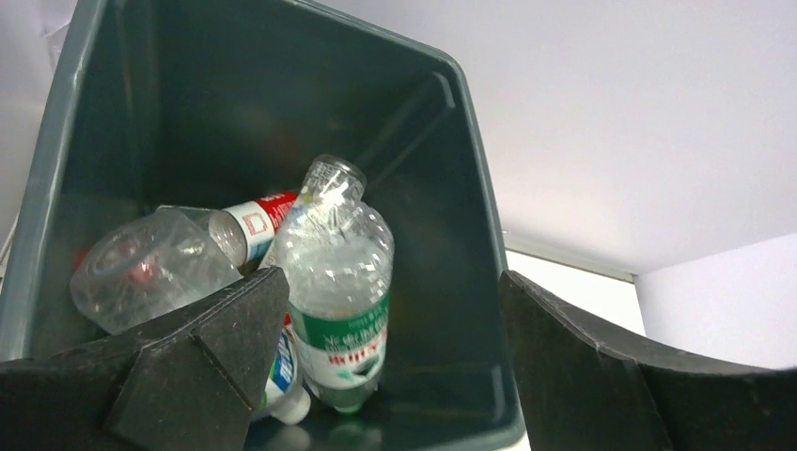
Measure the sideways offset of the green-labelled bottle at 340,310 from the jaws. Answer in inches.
1.2 inches left.
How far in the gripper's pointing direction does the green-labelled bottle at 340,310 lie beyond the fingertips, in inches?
Around 0.9 inches.
